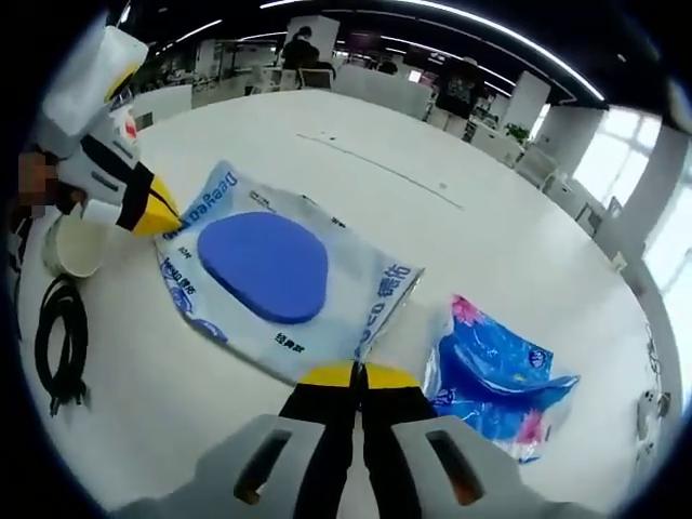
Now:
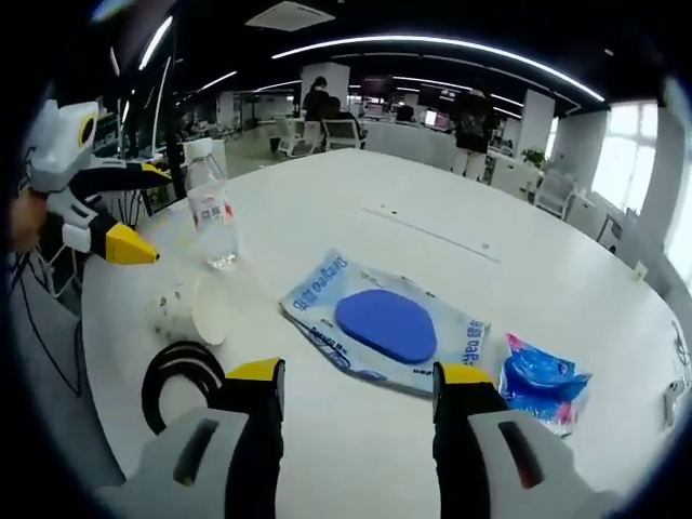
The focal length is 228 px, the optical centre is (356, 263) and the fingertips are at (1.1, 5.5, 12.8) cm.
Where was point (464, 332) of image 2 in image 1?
[375, 285]
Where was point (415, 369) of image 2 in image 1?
[281, 334]
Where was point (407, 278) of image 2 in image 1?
[309, 198]
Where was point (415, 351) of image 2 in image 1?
[289, 304]
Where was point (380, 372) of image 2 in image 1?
[221, 328]
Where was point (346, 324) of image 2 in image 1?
[205, 255]
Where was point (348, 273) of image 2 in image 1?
[236, 193]
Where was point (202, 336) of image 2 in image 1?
[64, 265]
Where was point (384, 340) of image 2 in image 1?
[244, 279]
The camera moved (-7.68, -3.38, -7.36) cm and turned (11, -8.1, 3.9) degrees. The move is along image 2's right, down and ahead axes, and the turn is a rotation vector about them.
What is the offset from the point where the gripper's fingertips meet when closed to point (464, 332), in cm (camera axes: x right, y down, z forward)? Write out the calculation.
Same point in image 1: (375, 285)
Lens distortion: too large to triangulate
Estimated depth ≈ 21.8 cm
Right of the camera ≈ 11.6 cm
Down from the camera ≈ 7.5 cm
From the fingertips = (right, down, depth) - fingertips = (11.6, 7.5, 21.8) - (1.1, 5.5, 12.8) = (10.5, 2.0, 9.0) cm
Would the fingertips close on that exact spot? no
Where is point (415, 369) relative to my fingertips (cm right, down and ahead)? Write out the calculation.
Same point in image 1: (281, 334)
Lens distortion: too large to triangulate
Estimated depth ≈ 19.1 cm
Right of the camera ≈ 5.5 cm
Down from the camera ≈ 9.9 cm
From the fingertips = (right, down, depth) - fingertips = (5.5, 9.9, 19.1) - (1.1, 5.5, 12.8) = (4.4, 4.4, 6.3) cm
Would the fingertips close on that exact spot? no
